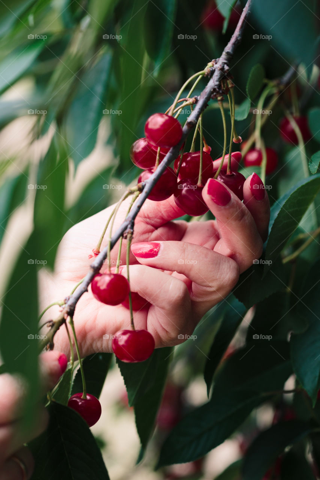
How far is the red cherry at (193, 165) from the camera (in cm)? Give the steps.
Endpoints: (173, 167), (213, 167)
Real size ~ 2.0 cm
Size in the image = 213 - 173 = 40 px
Focal length ~ 1080 px
Depth = focal length * real size / size in the image = 1080 * 2.0 / 40 = 54.0 cm
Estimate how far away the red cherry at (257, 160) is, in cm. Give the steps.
Endpoints: (243, 161), (277, 161)
Real size ~ 2.2 cm
Size in the image = 277 - 243 = 34 px
Depth = focal length * real size / size in the image = 1080 * 2.2 / 34 = 69.9 cm
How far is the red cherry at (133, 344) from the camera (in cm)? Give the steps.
Endpoints: (111, 345), (155, 345)
Real size ~ 2.1 cm
Size in the image = 155 - 111 = 44 px
Depth = focal length * real size / size in the image = 1080 * 2.1 / 44 = 51.5 cm
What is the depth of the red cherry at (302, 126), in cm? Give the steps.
Endpoints: (279, 130), (310, 130)
Real size ~ 2.1 cm
Size in the image = 310 - 279 = 31 px
Depth = focal length * real size / size in the image = 1080 * 2.1 / 31 = 73.2 cm
